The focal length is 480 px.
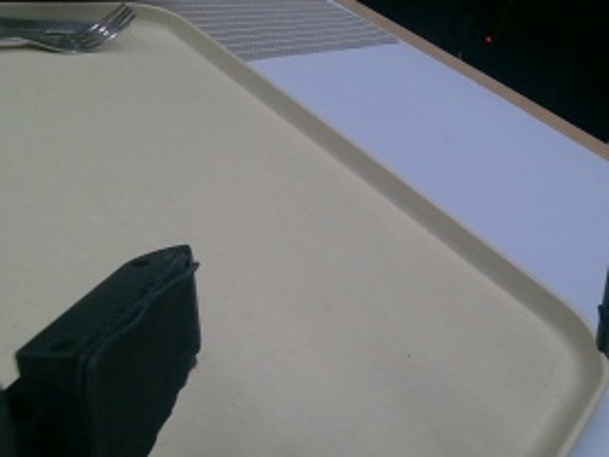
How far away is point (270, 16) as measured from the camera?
453mm

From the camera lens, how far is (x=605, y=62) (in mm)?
1437

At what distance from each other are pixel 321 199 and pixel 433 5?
171.4 centimetres

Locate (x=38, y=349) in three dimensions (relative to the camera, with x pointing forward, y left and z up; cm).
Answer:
(6.3, 3.3, -1.5)

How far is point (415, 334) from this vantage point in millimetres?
195

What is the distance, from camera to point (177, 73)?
12.54 inches

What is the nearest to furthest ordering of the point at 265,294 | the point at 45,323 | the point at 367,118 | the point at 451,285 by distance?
the point at 45,323, the point at 265,294, the point at 451,285, the point at 367,118

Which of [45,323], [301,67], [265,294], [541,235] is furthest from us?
[301,67]

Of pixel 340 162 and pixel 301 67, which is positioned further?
pixel 301 67

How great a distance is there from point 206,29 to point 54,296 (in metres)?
0.281

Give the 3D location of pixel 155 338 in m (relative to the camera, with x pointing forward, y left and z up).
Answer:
(0.077, 0.023, -0.017)

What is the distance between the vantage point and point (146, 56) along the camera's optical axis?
1.078ft

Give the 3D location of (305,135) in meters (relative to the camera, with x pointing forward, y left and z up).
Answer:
(0.293, -0.002, 0.056)

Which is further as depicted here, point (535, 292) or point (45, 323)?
point (535, 292)

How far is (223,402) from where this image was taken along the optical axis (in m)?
0.159

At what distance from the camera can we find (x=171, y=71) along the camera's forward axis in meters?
0.320

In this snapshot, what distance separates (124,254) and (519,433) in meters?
0.166

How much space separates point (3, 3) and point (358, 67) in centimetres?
24.6

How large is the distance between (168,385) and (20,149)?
0.637 feet

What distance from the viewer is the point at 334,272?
0.213 metres

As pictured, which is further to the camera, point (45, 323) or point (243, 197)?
point (243, 197)

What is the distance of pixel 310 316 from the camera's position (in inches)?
7.54

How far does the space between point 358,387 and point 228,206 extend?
106 millimetres
